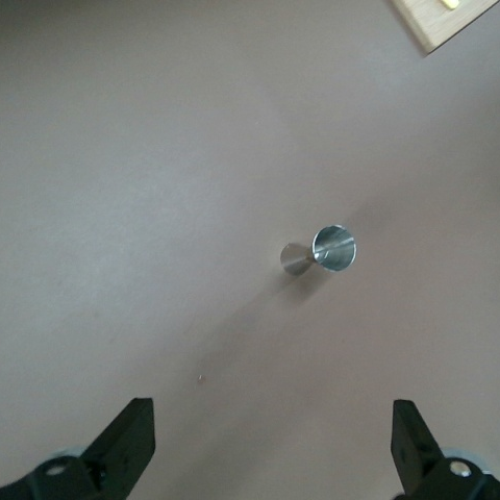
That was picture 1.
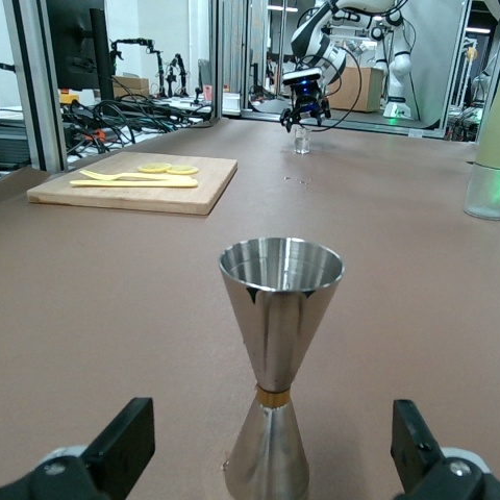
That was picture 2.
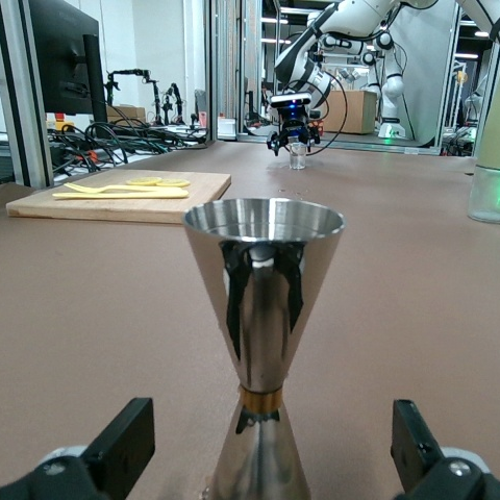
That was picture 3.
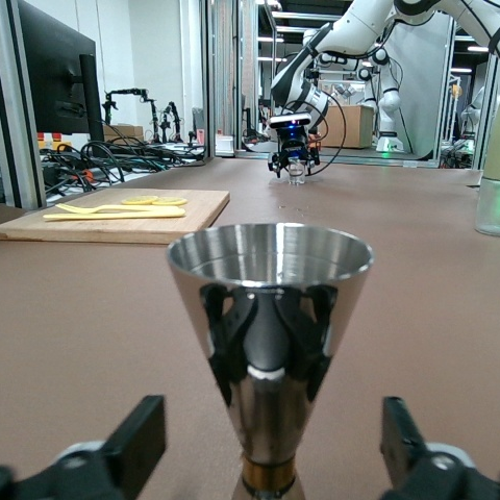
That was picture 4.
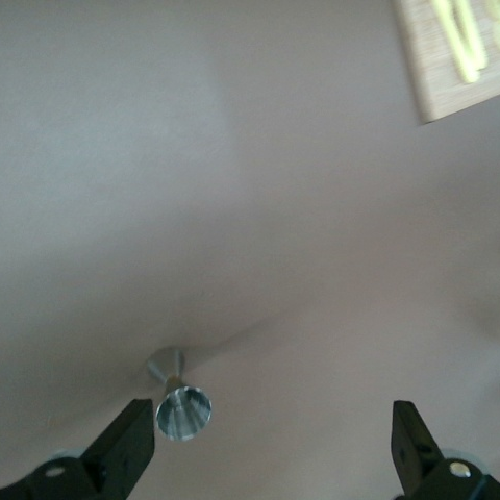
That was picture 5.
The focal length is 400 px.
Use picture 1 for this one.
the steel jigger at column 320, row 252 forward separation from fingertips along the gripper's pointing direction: 25.4 centimetres.
